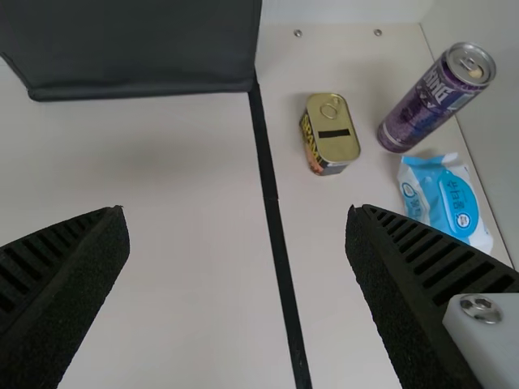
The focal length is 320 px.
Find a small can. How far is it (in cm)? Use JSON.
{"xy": [464, 70], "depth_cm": 32.4}
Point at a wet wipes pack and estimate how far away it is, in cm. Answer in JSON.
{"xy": [440, 200], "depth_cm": 37.8}
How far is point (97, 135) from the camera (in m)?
0.408
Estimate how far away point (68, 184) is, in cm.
38.3
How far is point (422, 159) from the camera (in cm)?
45.8
